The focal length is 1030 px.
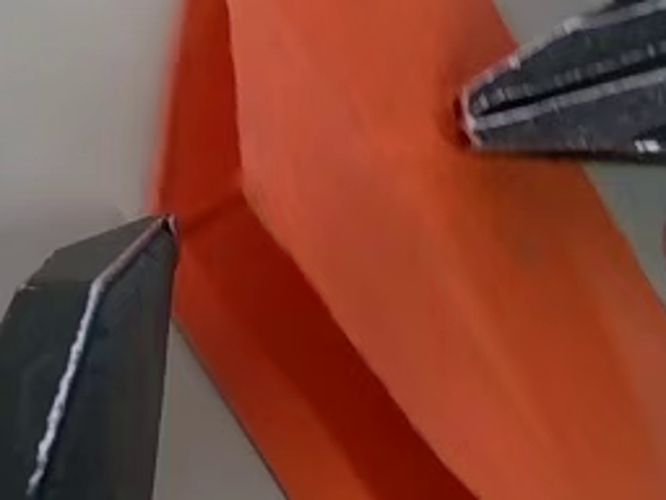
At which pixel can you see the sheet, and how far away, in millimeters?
(386,110), 136 millimeters

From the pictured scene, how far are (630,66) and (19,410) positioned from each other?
9.8 centimetres

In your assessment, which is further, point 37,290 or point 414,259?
point 414,259

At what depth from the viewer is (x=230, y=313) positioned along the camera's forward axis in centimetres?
11.8

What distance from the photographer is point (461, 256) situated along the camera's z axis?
0.447 feet

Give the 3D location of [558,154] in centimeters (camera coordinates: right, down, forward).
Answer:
(3.1, -1.3, 14.1)

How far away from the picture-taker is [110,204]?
0.113 meters

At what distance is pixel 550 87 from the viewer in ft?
0.447

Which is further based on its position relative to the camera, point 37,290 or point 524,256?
point 524,256

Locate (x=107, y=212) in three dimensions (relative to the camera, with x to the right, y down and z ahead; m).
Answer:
(-0.025, -0.004, 0.113)

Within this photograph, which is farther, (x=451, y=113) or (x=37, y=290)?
(x=451, y=113)

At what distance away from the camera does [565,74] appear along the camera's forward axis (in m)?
0.136

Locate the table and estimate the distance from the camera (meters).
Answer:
(100, 123), 0.115 meters

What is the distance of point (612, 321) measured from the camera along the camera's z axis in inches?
5.98

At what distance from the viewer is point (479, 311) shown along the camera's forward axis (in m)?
0.136

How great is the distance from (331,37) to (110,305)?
67 millimetres

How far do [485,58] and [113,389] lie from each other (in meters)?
0.093

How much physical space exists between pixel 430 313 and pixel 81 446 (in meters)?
0.069

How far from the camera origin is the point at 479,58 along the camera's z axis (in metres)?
0.150
